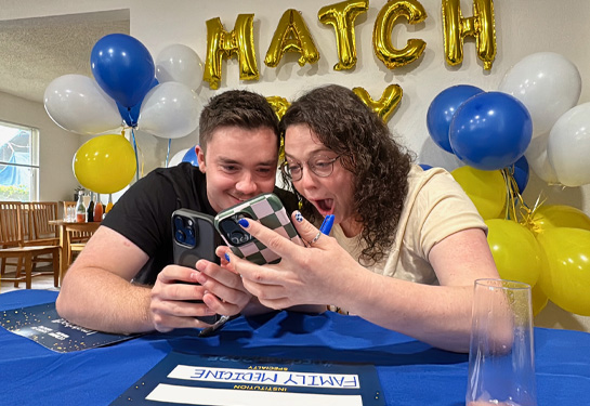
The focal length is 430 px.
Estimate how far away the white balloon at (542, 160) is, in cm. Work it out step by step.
Opposite edges: (540, 135), (551, 184)
True size ≈ 26.5 cm
Size in the image = √((551 − 540)² + (184 − 135)²) = 50 px
Depth = focal length × true size ÷ size in the image = 430 × 26.5 ÷ 50 = 227.9 cm
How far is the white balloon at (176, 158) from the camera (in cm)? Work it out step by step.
Opposite edges: (168, 166), (188, 148)
True size ≈ 18.0 cm
Size in the image = √((188 − 168)² + (166 − 148)²) = 27 px
Depth = focal length × true size ÷ size in the image = 430 × 18.0 ÷ 27 = 286.7 cm
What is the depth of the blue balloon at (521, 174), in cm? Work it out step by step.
Opposite edges: (522, 156), (522, 194)
True size ≈ 21.1 cm
Size in the image = 194 − 156 = 38 px
Depth = focal length × true size ÷ size in the image = 430 × 21.1 ÷ 38 = 238.8 cm
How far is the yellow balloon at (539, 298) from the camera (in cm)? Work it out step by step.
Opposite edges: (538, 283), (539, 313)
True size ≈ 15.3 cm
Size in the image = √((539 − 538)² + (313 − 283)²) = 30 px
Depth = focal length × true size ÷ size in the image = 430 × 15.3 ÷ 30 = 219.3 cm
